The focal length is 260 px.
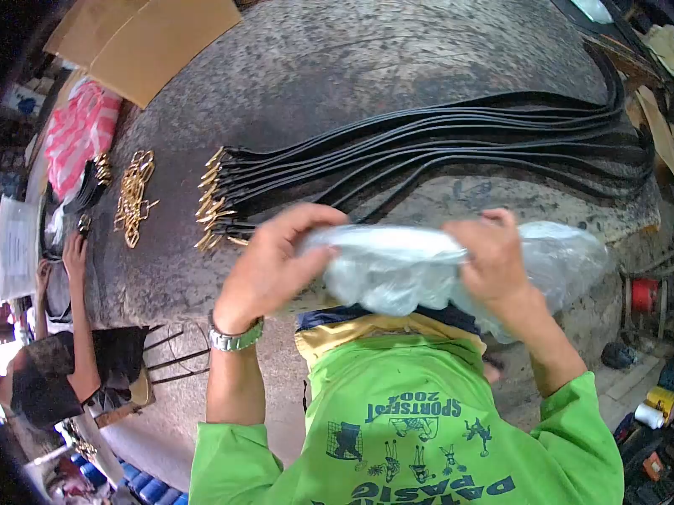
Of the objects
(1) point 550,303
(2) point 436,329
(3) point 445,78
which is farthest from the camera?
(2) point 436,329

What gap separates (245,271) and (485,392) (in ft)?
1.25

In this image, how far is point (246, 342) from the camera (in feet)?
0.79

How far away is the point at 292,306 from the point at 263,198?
161 millimetres

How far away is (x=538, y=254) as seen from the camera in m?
0.28

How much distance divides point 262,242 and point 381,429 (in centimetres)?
24.8

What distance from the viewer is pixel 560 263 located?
0.27m

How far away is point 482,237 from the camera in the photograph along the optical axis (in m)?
0.23

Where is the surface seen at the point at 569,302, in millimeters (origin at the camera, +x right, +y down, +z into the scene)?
(356, 76, 275)

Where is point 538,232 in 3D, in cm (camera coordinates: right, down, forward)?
(26.2, -2.9, 26.5)

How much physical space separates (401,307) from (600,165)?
444mm

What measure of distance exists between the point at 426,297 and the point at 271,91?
412 mm

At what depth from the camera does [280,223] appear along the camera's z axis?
23.3 centimetres

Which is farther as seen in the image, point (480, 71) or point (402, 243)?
point (480, 71)

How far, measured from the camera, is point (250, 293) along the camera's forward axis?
21.9 cm

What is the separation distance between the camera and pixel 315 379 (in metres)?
0.45

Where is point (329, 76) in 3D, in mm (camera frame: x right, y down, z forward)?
(-21, -294, 361)

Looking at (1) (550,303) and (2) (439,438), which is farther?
(1) (550,303)

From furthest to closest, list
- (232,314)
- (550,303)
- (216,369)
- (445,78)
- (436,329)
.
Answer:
(436,329) → (445,78) → (550,303) → (216,369) → (232,314)

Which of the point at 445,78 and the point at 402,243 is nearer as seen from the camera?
the point at 402,243

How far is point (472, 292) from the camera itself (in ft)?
0.84

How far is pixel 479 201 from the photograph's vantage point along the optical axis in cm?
31.7

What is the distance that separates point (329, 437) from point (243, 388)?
0.11 metres
